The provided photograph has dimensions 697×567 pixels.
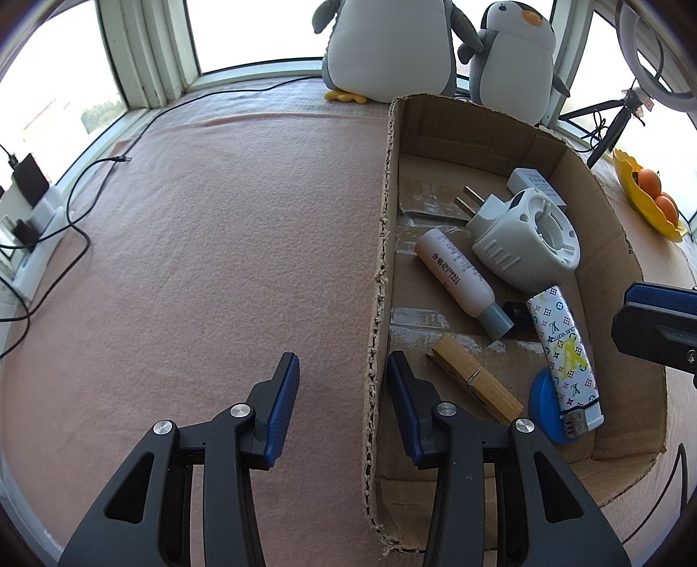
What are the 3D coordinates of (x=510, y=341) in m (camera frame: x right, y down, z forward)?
(0.096, 0.029, 0.132)

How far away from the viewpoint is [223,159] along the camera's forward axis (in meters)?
0.218

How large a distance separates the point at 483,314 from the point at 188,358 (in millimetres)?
164

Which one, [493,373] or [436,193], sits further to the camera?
[436,193]

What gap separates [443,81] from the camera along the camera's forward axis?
0.815 ft

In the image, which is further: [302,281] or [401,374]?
[302,281]

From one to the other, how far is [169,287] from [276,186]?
0.364 ft

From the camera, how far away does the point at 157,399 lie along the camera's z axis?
118 mm

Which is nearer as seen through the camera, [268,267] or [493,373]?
[493,373]

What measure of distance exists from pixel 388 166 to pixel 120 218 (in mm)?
252

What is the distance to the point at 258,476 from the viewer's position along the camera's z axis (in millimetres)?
104

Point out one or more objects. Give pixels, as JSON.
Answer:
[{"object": "yellow fruit bowl", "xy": [644, 201]}]

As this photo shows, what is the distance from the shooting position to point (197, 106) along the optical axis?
0.309 metres

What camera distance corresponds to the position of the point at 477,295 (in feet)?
0.420

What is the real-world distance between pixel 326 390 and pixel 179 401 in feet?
0.274

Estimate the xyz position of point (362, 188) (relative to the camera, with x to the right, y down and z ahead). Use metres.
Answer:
(0.014, -0.077, 0.194)

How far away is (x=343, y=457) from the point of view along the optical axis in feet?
0.362

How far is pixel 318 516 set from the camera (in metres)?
0.095
